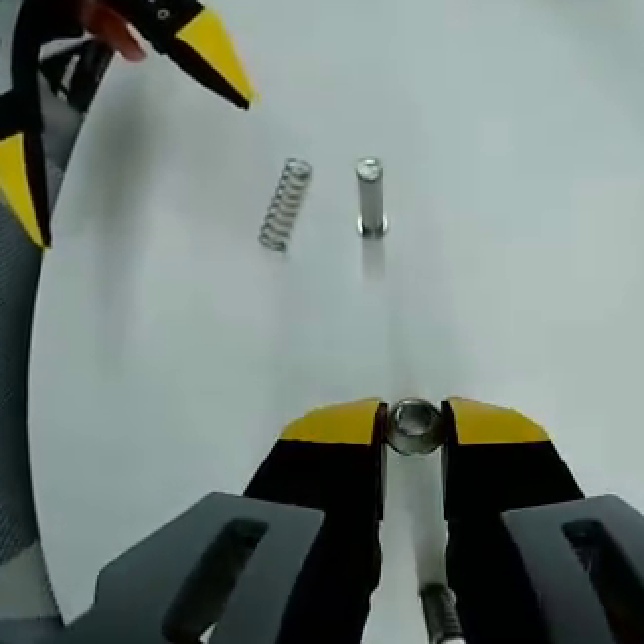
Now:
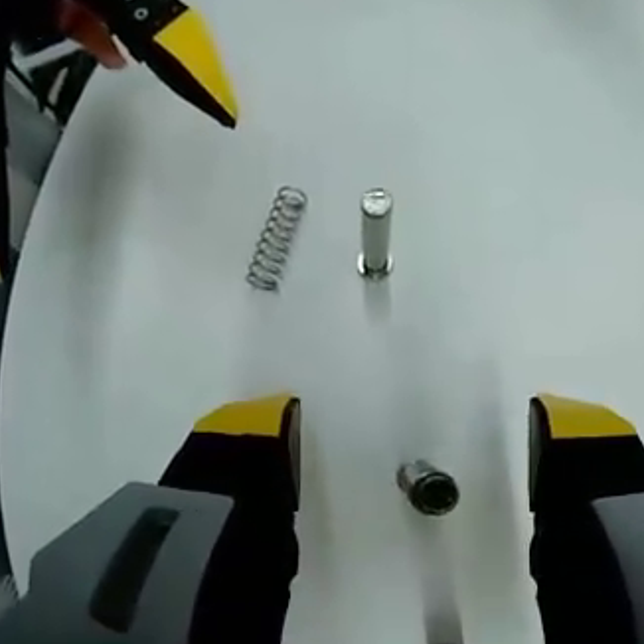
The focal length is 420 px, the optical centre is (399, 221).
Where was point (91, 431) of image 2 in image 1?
[117, 385]
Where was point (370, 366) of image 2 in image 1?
[369, 316]
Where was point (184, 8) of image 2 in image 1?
[201, 8]
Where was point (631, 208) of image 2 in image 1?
[615, 176]
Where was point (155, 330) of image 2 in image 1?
[176, 290]
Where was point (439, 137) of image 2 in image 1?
[433, 111]
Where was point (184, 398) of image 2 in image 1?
[203, 349]
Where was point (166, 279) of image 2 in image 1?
[187, 244]
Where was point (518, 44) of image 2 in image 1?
[511, 23]
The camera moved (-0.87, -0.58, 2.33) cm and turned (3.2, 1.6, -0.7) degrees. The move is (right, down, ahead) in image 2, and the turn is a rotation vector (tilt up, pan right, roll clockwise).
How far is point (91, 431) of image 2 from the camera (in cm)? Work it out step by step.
In image 1: (117, 385)
Lens distortion: too large to triangulate
Estimated depth ≈ 14.2 cm
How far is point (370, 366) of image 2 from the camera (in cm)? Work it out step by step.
In image 1: (369, 316)
Lens distortion: too large to triangulate
Estimated depth ≈ 17.7 cm
